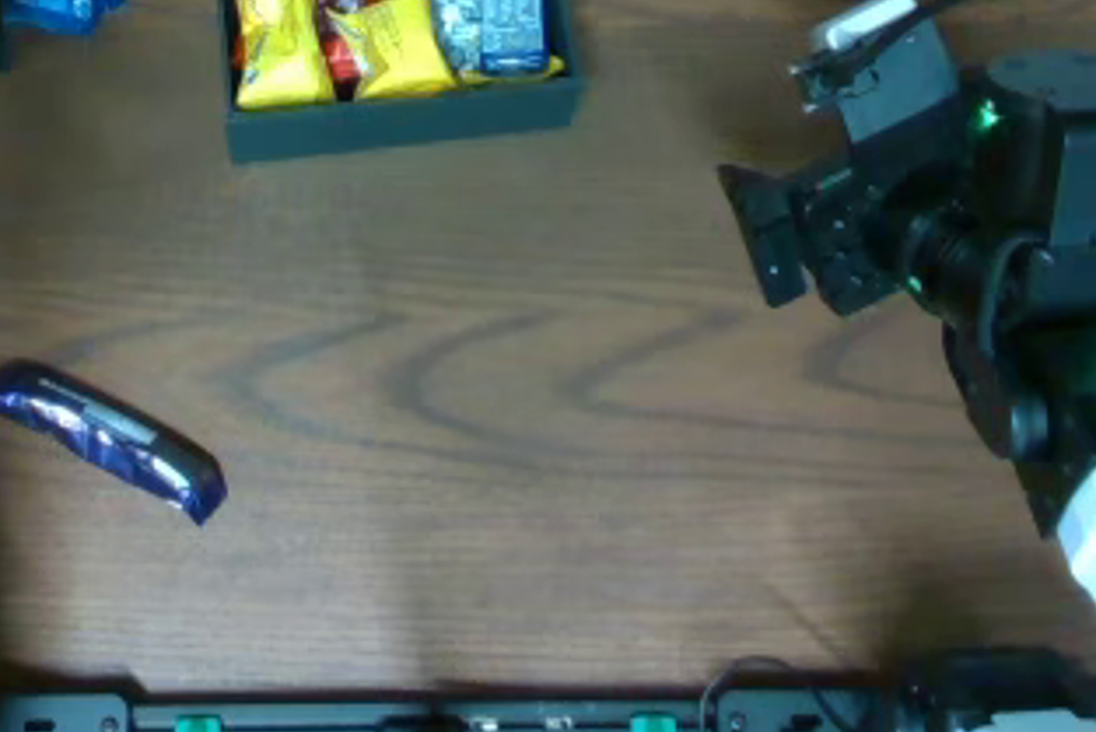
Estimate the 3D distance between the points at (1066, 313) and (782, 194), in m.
0.148
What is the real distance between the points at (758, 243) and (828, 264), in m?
0.032
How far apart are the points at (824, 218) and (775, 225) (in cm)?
2.6
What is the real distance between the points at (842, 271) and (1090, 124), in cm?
16.7
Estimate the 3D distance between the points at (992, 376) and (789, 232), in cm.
16.1
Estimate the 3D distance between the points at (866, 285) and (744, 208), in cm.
6.7
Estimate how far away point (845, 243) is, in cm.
70.9
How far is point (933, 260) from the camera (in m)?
0.660
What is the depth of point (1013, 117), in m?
0.593
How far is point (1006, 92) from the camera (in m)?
0.593
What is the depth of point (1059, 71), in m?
0.609
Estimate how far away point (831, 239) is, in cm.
70.7
